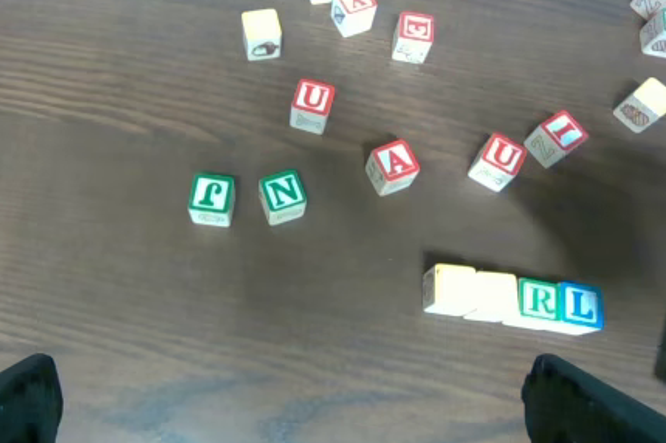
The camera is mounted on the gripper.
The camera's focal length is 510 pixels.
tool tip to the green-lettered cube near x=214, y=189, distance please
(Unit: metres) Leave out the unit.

0.289

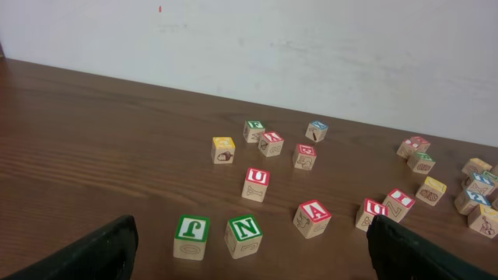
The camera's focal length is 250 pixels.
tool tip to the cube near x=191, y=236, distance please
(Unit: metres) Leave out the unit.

0.166

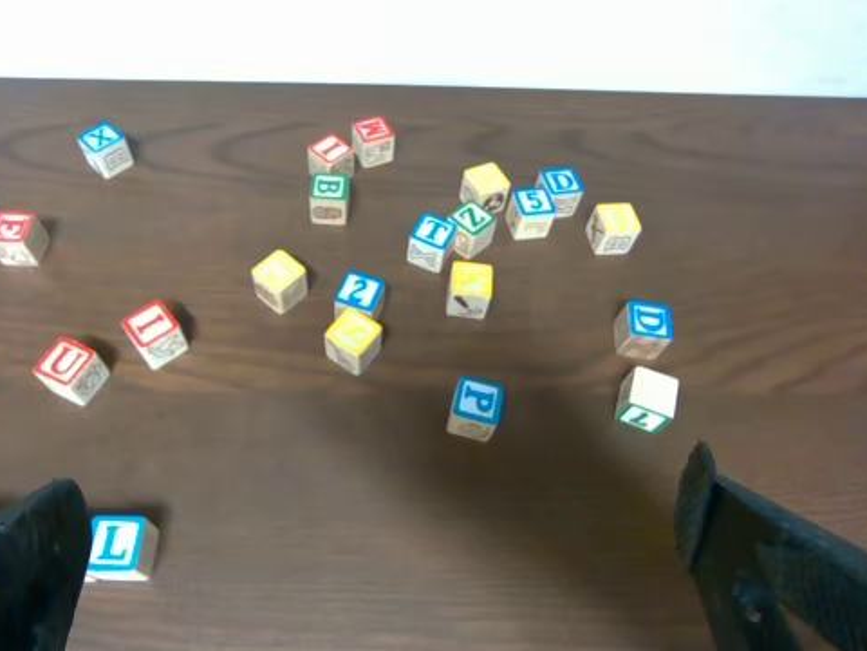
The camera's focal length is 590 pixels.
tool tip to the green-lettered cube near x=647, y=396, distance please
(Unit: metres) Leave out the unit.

0.346

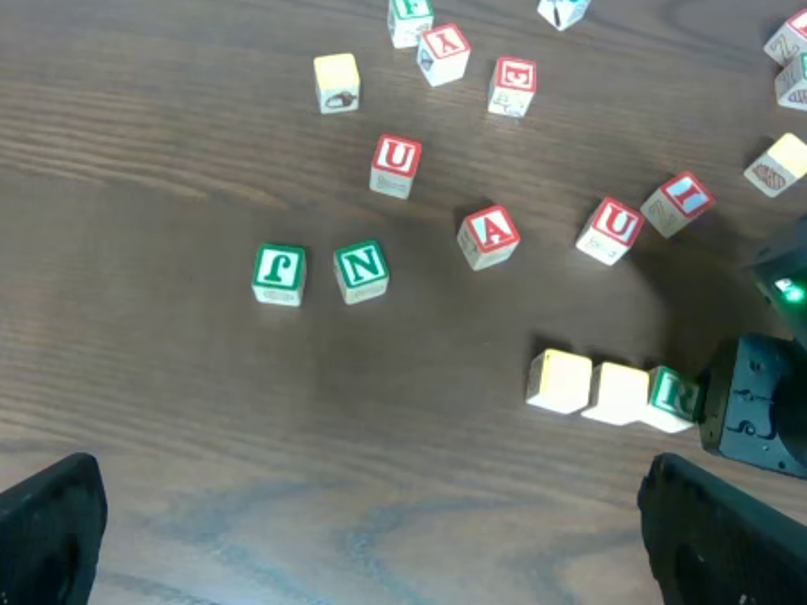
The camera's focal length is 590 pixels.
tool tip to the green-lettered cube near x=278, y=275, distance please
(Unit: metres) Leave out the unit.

0.285

